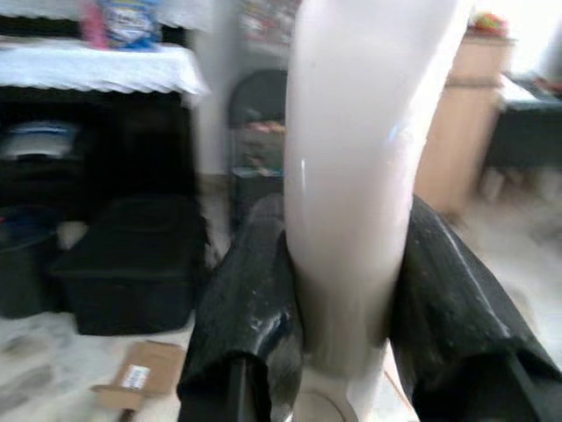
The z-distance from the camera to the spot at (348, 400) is 7.8 cm.
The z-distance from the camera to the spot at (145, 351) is 99.4 cm.
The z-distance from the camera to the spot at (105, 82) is 107.3 cm.
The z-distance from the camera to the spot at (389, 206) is 5.9 cm.
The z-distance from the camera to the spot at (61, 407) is 87.1 cm.
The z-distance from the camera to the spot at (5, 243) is 96.8 cm.
